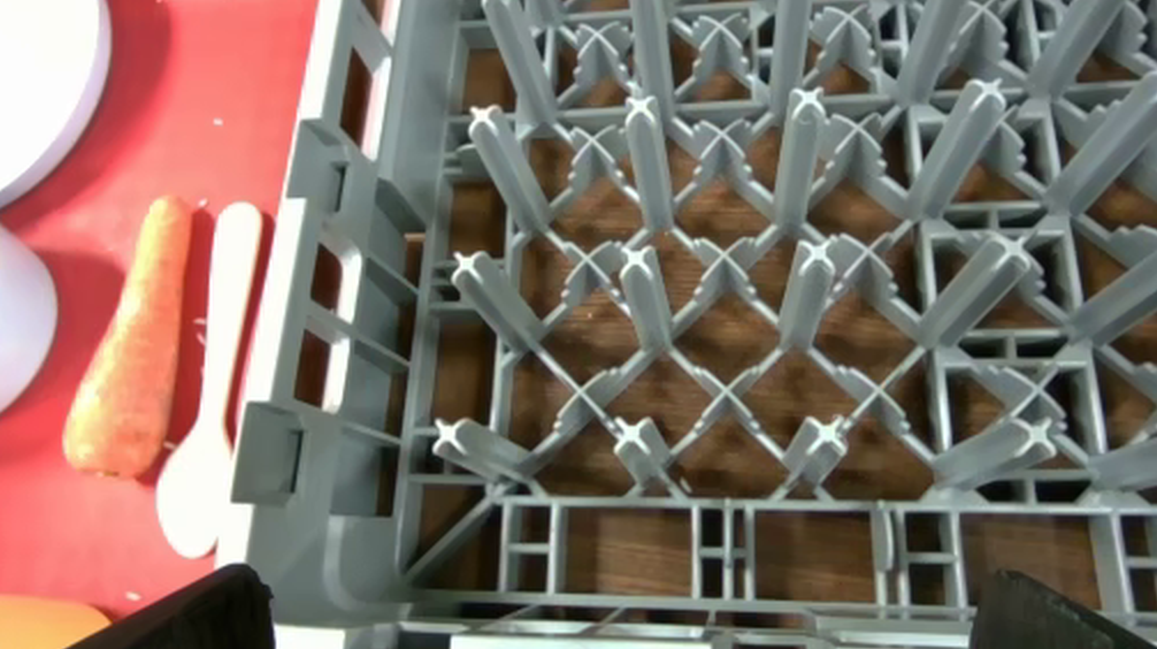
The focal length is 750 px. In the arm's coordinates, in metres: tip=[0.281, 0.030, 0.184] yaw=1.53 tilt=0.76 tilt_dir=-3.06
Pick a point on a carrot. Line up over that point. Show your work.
Carrot: pixel (113, 436)
Going straight down, the gripper lands at: (679, 588)
Offset right in the picture ~ -0.222 m
Offset up in the picture ~ 0.055 m
Picture right, in the arm's axes = (cos(yaw), sin(yaw)) = (cos(1.53), sin(1.53)) = (0.041, 0.999)
Picture up, in the arm's axes = (-sin(yaw), cos(yaw)) = (-0.999, 0.041)
Move = offset right * picture right + offset up * picture up = -0.222 * (0.041, 0.999) + 0.055 * (-0.999, 0.041) = (-0.064, -0.220) m
New position = tip + move = (0.281, 0.030) + (-0.064, -0.220) = (0.217, -0.190) m
Length of the move = sqrt((-0.064)**2 + (-0.220)**2) = 0.229 m
Lined up already (within 0.02 m)? 0.229 >= 0.02, so no
